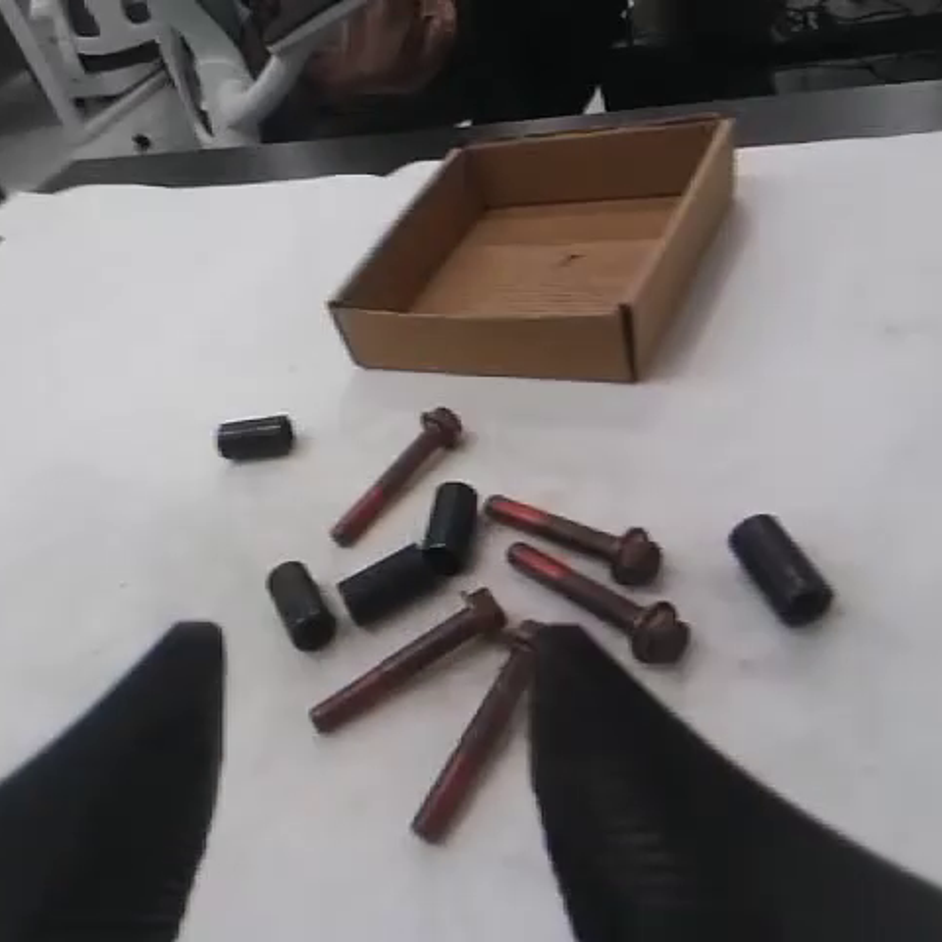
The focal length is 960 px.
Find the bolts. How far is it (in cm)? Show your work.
Location: (409, 660)
Edge pixels: (310, 717), (497, 604)
Size in pixels = √((497 - 310)² + (717 - 604)²) = 218 px
Real size ≈ 7.4 cm
Depth = focal length · real size / size in pixels = 960 · 7.4 / 218 = 32.6 cm
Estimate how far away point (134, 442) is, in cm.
50.5
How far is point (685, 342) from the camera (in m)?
0.419
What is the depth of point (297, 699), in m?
0.342
